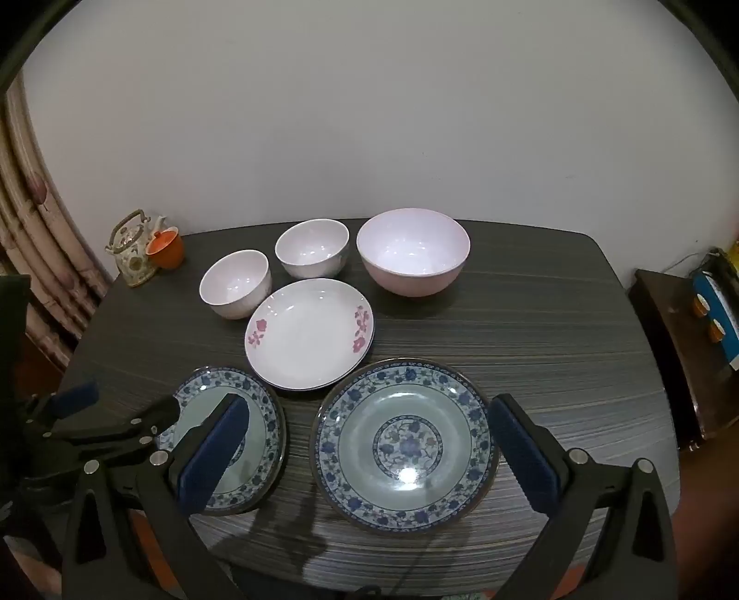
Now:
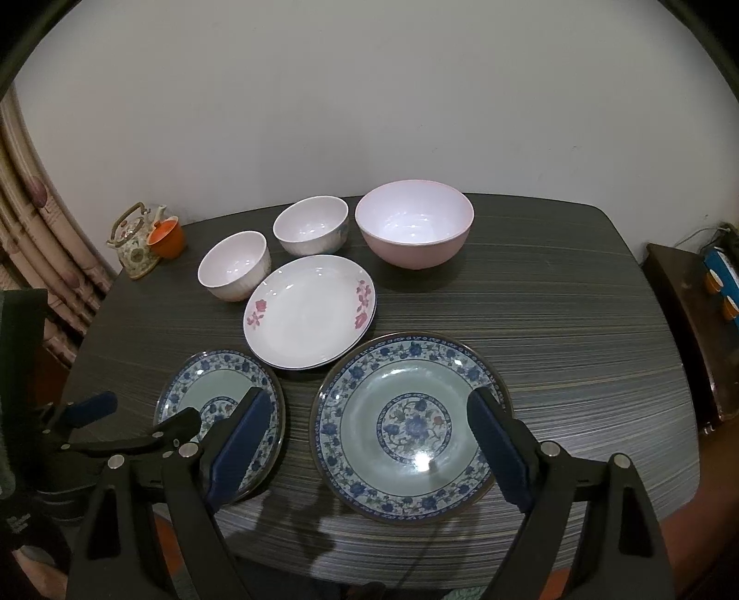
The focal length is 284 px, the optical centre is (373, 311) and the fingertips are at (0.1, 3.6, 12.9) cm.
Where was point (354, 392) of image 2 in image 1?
[352, 413]
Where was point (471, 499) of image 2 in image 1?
[460, 513]
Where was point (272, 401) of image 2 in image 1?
[273, 419]
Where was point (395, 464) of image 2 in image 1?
[389, 480]
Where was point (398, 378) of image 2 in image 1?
[394, 401]
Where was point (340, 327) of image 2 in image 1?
[339, 350]
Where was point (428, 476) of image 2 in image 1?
[421, 492]
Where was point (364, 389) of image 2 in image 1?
[361, 410]
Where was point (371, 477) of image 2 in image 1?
[367, 493]
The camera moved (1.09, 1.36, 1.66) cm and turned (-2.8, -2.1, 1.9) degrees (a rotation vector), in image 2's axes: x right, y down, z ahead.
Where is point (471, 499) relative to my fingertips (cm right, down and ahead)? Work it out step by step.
Match in image 1: (460, 513)
Lens distortion: too large to triangulate
Estimated depth: about 19.1 cm
Right of the camera: about 8.3 cm
Down from the camera: about 15.9 cm
Offset = (right, down, depth) - fingertips = (8.3, 15.9, 19.1) - (0.1, 3.6, 12.9) = (8.2, 12.3, 6.2) cm
Is that point where the fingertips would close? no
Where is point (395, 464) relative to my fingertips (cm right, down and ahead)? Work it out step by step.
Match in image 1: (389, 480)
Lens distortion: too large to triangulate
Estimated depth: about 23.4 cm
Right of the camera: about 2.0 cm
Down from the camera: about 14.1 cm
Offset = (right, down, depth) - fingertips = (2.0, 14.1, 23.4) - (0.1, 3.6, 12.9) = (1.9, 10.5, 10.5) cm
Is that point where the fingertips would close? no
